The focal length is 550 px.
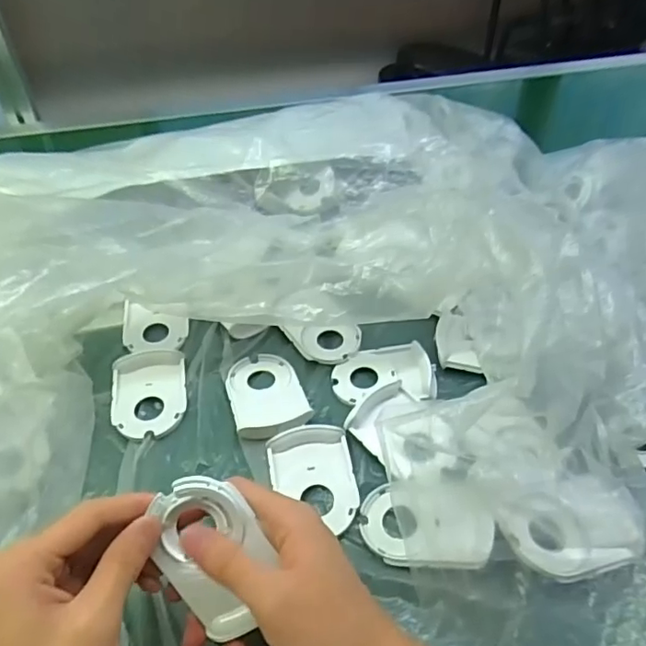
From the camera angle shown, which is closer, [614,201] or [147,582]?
[147,582]

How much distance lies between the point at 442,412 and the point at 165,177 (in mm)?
350

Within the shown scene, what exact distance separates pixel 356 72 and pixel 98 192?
1.742 meters

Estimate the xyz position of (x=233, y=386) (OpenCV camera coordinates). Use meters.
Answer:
(-0.074, 0.052, 0.449)

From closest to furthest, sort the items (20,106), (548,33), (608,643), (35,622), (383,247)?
(35,622), (608,643), (383,247), (20,106), (548,33)

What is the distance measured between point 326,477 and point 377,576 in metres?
0.074

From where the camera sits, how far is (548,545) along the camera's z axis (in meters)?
0.337

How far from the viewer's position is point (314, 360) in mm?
466

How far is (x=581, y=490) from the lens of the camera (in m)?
0.334

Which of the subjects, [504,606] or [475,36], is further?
[475,36]

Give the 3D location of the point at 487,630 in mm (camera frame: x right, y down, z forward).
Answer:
(93, 175, 311)

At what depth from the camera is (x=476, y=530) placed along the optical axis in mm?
344

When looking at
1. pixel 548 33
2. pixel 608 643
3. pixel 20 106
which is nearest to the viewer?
pixel 608 643

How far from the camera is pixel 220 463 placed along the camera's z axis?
403 mm

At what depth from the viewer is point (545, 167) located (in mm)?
608

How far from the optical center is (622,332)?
41.4cm

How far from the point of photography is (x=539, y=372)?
0.326 metres

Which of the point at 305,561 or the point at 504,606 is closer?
the point at 305,561

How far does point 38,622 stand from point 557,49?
1.916 meters

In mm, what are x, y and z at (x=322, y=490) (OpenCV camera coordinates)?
(0, 117, 380)

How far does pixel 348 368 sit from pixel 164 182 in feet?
0.800

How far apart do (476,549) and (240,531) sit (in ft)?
0.487

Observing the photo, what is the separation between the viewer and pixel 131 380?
1.493ft
